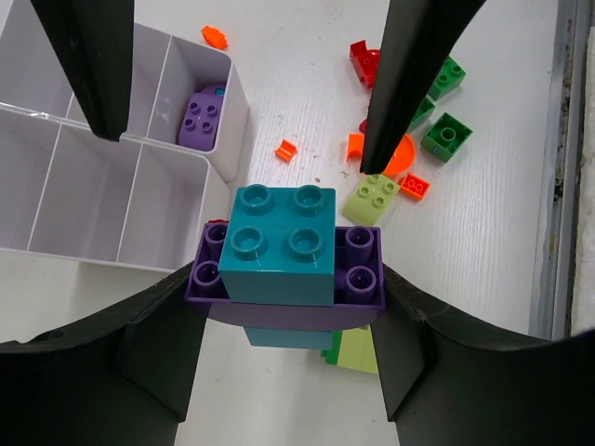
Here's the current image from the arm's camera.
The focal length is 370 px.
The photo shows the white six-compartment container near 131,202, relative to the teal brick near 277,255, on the left.
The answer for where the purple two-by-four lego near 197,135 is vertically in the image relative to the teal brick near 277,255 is up.
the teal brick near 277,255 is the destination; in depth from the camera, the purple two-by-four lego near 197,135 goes closer
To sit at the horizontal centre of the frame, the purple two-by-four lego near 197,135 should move right.
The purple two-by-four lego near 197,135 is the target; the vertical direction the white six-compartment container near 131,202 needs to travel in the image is up.
